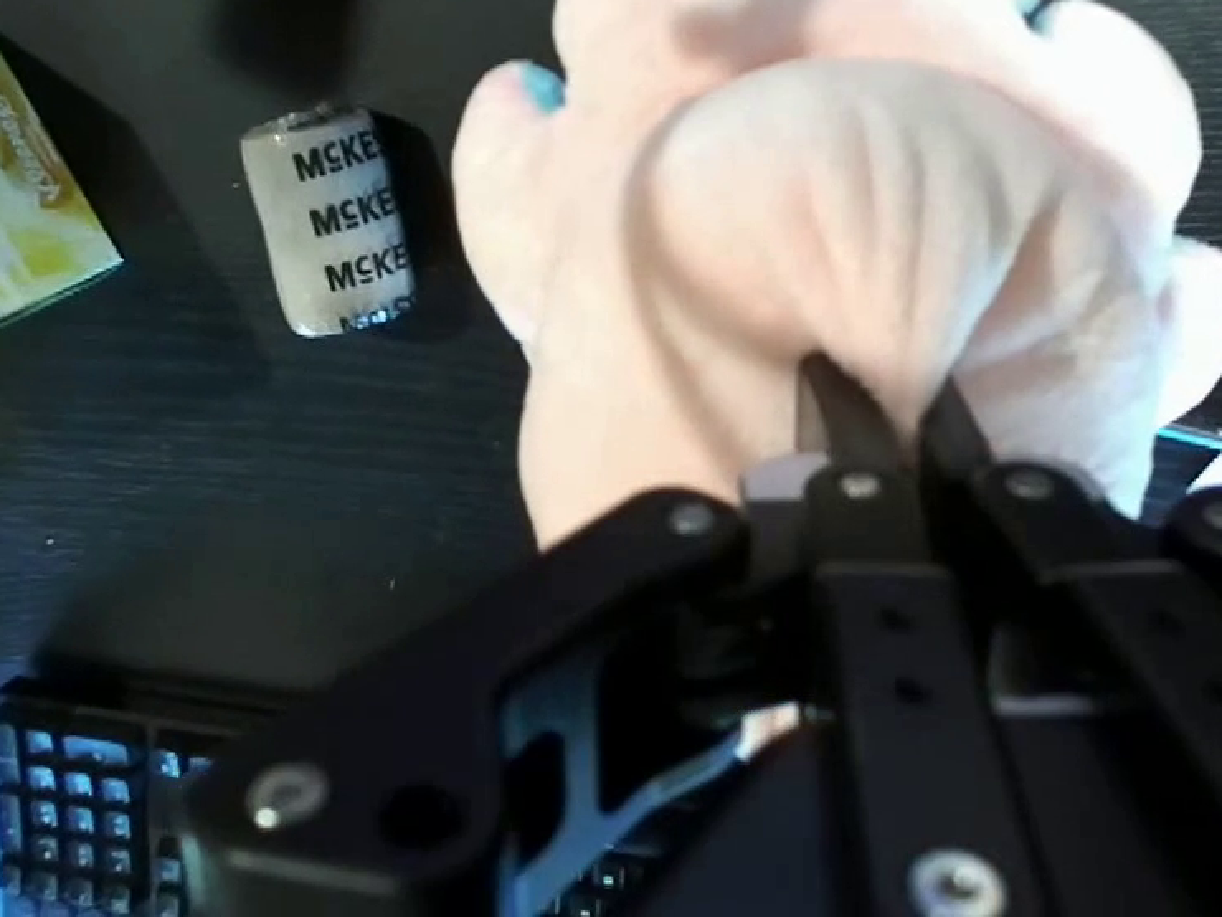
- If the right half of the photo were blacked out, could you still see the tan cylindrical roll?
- Yes
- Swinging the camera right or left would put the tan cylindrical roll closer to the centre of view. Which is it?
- Left
